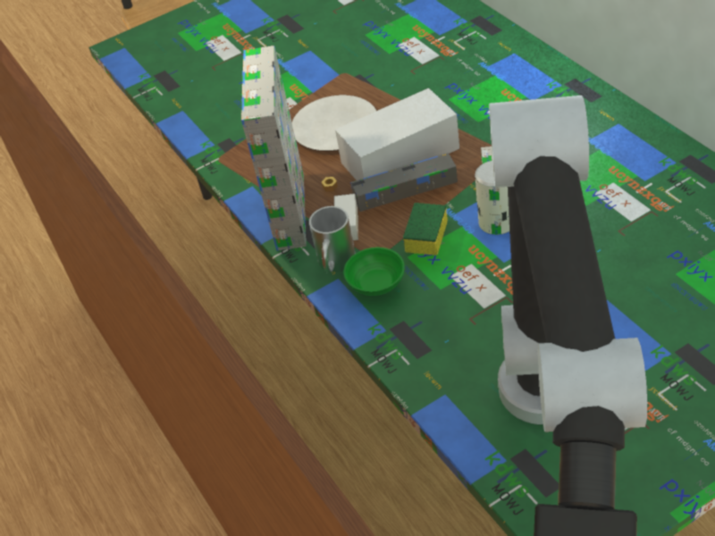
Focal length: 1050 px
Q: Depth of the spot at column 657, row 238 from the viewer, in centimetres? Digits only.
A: 180
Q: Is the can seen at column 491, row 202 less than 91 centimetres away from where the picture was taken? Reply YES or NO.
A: NO
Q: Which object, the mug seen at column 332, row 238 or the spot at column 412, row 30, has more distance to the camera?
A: spot at column 412, row 30
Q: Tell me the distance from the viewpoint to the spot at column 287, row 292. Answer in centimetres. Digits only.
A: 282
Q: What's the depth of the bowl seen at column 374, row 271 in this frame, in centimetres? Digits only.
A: 183
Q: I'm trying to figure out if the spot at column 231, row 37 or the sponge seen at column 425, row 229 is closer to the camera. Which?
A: sponge seen at column 425, row 229
